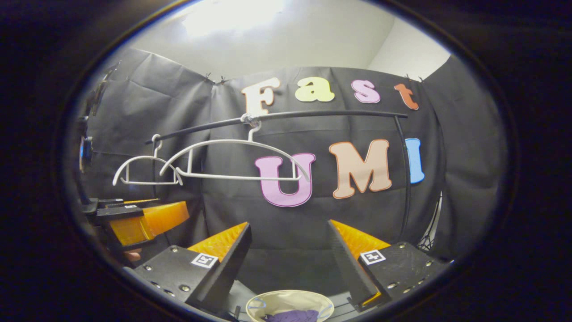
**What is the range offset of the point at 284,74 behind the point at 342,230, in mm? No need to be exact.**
~707 millimetres.

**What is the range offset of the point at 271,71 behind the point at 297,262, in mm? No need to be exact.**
~255 millimetres.

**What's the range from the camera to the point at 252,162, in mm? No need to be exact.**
~710 millimetres.

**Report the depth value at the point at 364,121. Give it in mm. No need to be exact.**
~684 millimetres.

